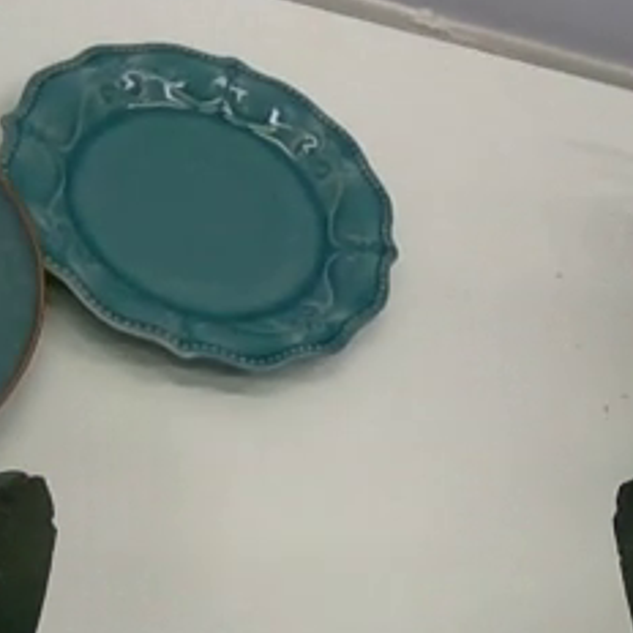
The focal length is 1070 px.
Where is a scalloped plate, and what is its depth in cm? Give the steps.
Position in the image: (208, 211)
Edges: (14, 112), (385, 298)
Span in the image = sqrt((385 - 14)^2 + (298 - 112)^2) = 415 px
Actual span: about 20.0 cm
Depth = focal length * actual span / span in the image = 1070 * 20.0 / 415 = 51.6 cm
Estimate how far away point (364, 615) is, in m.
0.467
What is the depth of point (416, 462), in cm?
52.3
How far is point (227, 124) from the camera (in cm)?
58.1
